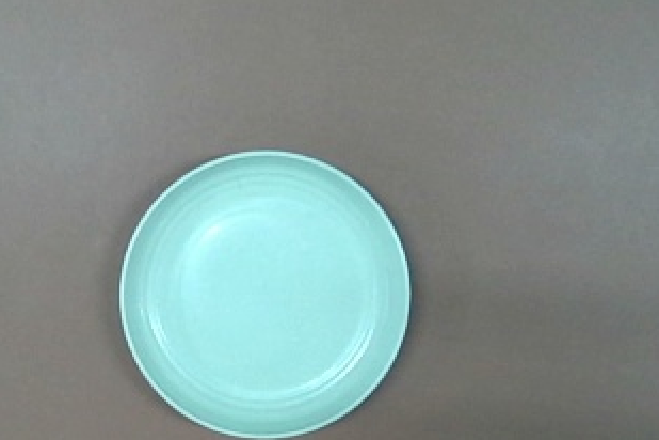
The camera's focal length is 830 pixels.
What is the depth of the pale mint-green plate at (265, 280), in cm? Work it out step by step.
Physical span ≈ 19.9 cm
Opposite edges: (120, 294), (408, 294)
Span in pixels = 408 − 120 = 288 px
Distance = focal length × physical span / span in pixels = 830 × 19.9 / 288 = 57.4 cm
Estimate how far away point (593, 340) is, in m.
0.59
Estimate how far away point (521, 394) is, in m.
0.60
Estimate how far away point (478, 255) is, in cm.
58.2
